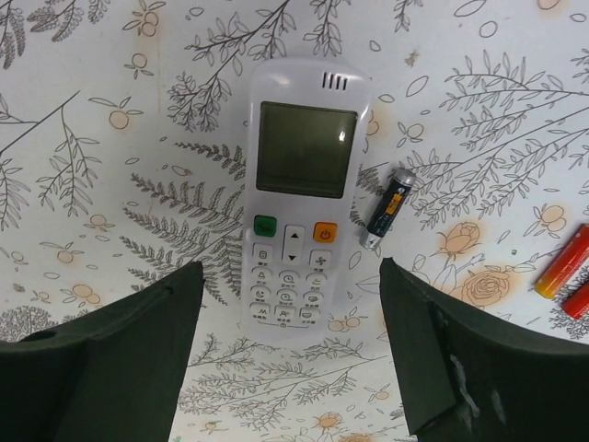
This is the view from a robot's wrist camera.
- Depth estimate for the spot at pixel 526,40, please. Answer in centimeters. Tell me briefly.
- The spot at pixel 526,40 sits about 13.9 centimetres away.
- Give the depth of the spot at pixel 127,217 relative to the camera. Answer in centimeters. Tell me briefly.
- Estimated at 18.2 centimetres.
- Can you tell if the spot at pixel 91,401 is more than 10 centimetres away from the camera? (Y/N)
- N
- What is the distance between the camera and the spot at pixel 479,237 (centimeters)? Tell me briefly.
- Its depth is about 18.5 centimetres.
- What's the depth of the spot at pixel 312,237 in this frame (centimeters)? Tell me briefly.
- About 16.1 centimetres from the camera.
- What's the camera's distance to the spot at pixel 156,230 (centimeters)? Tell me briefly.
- Estimated at 18.6 centimetres.
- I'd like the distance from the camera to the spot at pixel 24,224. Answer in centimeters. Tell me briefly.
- The spot at pixel 24,224 sits about 18.5 centimetres away.
